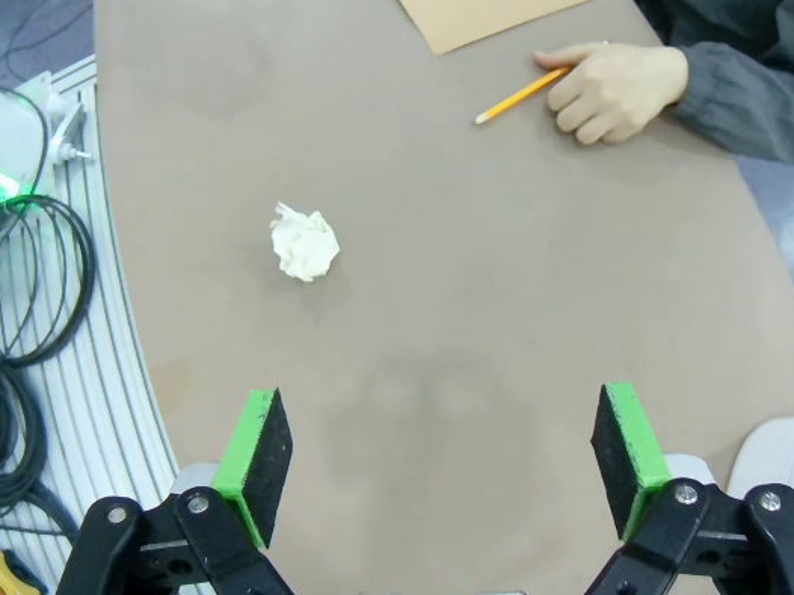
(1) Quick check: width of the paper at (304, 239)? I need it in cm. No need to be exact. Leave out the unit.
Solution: 5
